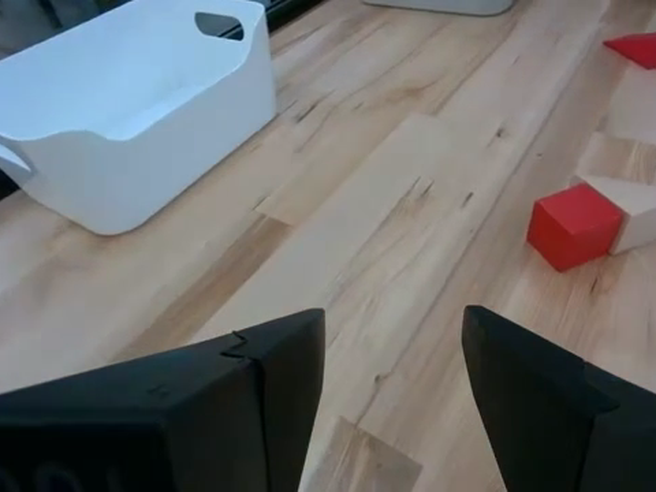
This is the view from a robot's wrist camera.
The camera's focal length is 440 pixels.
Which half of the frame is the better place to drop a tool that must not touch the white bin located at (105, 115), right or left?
Right.

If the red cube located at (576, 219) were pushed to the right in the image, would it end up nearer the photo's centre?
No.

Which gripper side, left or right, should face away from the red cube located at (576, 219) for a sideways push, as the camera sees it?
Left.

